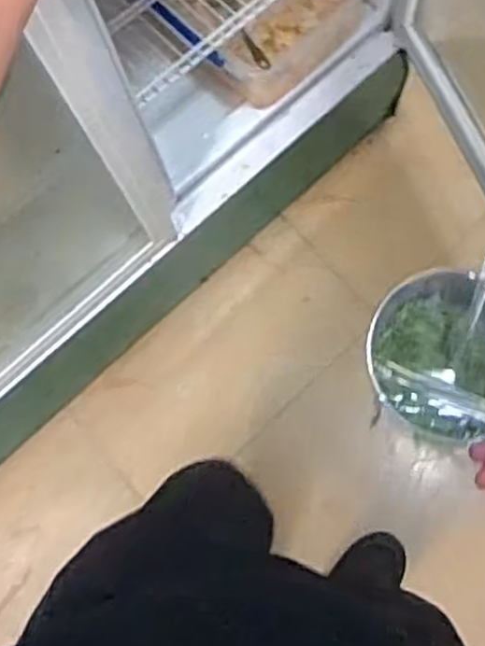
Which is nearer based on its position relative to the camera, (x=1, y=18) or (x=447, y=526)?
(x=1, y=18)

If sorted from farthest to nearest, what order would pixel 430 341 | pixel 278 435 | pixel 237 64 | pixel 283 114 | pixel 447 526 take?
pixel 278 435 → pixel 447 526 → pixel 283 114 → pixel 237 64 → pixel 430 341

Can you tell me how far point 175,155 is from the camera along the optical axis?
1232mm

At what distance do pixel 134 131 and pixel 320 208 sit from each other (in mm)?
744

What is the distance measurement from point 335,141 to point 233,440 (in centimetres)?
67.9

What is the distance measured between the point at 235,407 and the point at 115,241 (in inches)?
21.11

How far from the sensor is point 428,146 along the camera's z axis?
1560 mm

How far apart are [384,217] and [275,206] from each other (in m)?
0.25

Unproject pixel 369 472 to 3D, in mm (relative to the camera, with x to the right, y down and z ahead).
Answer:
(259, 293, 1515)

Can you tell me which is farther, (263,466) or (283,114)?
(263,466)

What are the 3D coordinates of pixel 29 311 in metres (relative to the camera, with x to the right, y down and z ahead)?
(-0.307, -0.024, 1.126)

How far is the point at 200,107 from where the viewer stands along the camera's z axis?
4.048 ft

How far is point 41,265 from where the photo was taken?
109.2 cm

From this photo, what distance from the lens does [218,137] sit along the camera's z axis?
1.25 meters

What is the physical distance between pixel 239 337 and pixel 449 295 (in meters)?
1.00

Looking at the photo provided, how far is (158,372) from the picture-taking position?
63.01 inches

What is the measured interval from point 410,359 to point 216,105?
77.2 cm

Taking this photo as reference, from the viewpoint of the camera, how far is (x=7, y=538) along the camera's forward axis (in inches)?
62.22

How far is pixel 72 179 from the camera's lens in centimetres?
104.7

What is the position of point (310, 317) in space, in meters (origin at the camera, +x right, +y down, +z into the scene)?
(0.152, -0.015, 1.622)

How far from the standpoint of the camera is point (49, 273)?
3.660 ft

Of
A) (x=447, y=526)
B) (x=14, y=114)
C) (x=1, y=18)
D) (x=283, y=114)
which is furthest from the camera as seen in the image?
(x=447, y=526)

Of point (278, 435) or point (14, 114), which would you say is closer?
point (14, 114)
